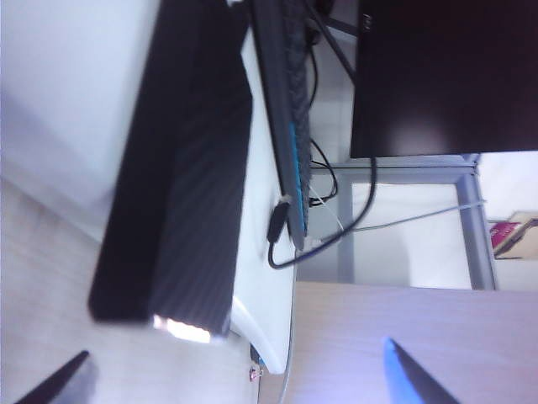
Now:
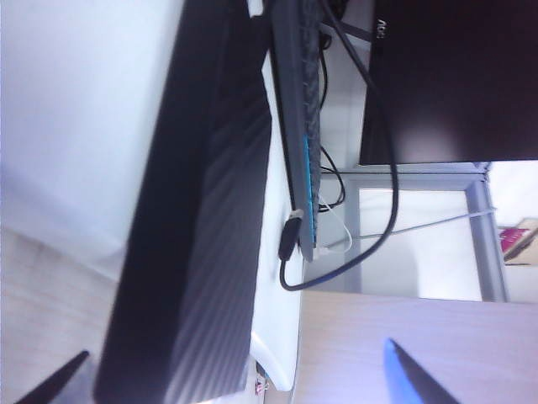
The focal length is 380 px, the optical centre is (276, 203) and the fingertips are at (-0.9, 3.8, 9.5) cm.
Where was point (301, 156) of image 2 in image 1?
[288, 143]
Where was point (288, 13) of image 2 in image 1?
[270, 3]
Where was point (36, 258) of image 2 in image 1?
[37, 220]
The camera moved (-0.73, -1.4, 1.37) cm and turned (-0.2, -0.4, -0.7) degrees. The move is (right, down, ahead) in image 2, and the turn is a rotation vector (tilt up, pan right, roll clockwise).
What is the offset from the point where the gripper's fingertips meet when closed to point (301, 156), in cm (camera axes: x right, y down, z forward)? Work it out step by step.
In image 1: (288, 143)
Lens distortion: small
Corrected for the turn = (288, 143) rotated by (0.2, 0.4, 0.7) degrees = (291, 142)
Disparity in y = 142 − 156 = -14 px
Pixels from centre = 142 − 203 = -61 px
Depth = (focal length × move down − pixels from centre × move ahead) / disparity = (380 × (-1.4) − (-61) × 1.37) / (-14) = (-532 − (-83.57)) / (-14) = -448.43 / (-14) = 32.0 cm
Right of the camera = (x − centre x) × depth / focal length = (301 − 276) × 32.0 / 380 = 2.1 cm
Down from the camera = (y − centre y) × depth / focal length = (156 − 203) × 32.0 / 380 = -4.0 cm
Offset = (right, down, depth) − fingertips = (2.1, -4.0, 32.0) − (-0.9, 3.8, 9.5) = (3.0, -7.8, 22.5) cm
Would the fingertips close on that exact spot? no
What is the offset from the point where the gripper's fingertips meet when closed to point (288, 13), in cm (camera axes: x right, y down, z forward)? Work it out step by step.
In image 1: (270, 3)
Lens distortion: small
Corrected for the turn = (270, 3) rotated by (0.2, 0.4, 0.7) degrees = (275, 1)
Disparity in x = 275 − 288 = -13 px
Pixels from centre = 275 − 276 = -1 px
Depth = (focal length × move right − pixels from centre × move ahead) / disparity = (380 × (-0.73) − (-1) × 1.37) / (-13) = (-277.4 − (-1.37)) / (-13) = -276.03 / (-13) = 21.2 cm
Right of the camera = (x − centre x) × depth / focal length = (288 − 276) × 21.2 / 380 = 0.7 cm
Down from the camera = (y − centre y) × depth / focal length = (13 − 203) × 21.2 / 380 = -10.6 cm
Offset = (right, down, depth) − fingertips = (0.7, -10.6, 21.2) − (-0.9, 3.8, 9.5) = (1.6, -14.4, 11.7) cm
Would the fingertips close on that exact spot? no
